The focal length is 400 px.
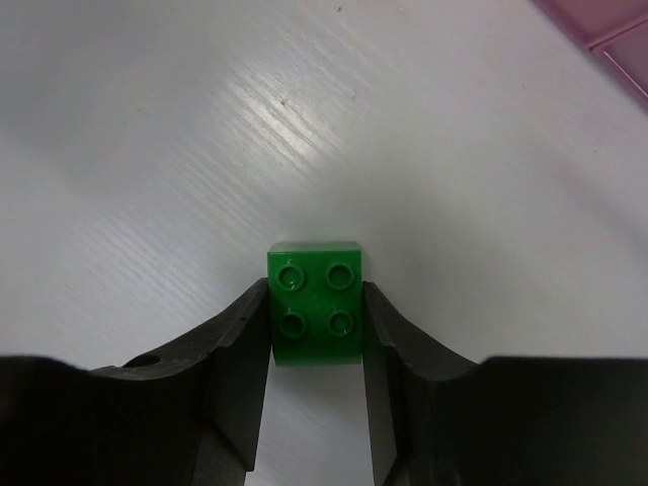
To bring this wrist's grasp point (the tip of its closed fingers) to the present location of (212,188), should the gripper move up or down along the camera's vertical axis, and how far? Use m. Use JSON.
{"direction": "up", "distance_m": 0.038}

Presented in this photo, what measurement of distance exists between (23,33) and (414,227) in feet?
0.508

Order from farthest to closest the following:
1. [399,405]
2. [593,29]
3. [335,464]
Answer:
[335,464] → [593,29] → [399,405]

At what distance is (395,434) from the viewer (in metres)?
0.065

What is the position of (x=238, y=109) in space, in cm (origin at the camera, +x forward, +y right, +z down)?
(14.3, -3.4, -4.7)

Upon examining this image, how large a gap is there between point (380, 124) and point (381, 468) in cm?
11.0

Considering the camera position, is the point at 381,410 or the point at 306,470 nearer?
the point at 381,410

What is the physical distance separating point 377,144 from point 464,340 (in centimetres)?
8.4

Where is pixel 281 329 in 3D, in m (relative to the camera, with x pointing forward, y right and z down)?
(0.132, -0.017, 0.030)

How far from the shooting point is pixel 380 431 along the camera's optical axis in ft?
0.280

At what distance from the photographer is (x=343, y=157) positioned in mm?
146

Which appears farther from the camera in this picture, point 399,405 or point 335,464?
point 335,464

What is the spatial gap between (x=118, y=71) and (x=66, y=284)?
0.082 meters

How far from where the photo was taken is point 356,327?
0.134 metres

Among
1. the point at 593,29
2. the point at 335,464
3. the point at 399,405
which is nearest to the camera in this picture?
the point at 399,405

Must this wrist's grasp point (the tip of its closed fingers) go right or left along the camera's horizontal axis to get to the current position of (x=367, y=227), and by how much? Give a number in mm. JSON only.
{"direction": "right", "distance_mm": 19}

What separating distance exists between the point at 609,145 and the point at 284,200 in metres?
0.124

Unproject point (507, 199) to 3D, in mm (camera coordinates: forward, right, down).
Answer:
(150, 66, -15)

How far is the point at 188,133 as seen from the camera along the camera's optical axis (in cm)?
14.4

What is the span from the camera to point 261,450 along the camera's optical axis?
161 millimetres

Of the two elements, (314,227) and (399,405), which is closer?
(399,405)

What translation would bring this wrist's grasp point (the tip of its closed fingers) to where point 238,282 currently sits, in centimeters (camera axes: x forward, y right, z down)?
(0.3, -3.0, -0.3)

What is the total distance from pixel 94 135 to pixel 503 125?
5.90 inches

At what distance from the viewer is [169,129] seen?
0.470ft

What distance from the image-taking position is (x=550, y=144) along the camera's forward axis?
147mm

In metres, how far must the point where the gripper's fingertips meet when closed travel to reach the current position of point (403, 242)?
0.037

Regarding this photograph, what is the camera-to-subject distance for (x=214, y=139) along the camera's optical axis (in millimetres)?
144
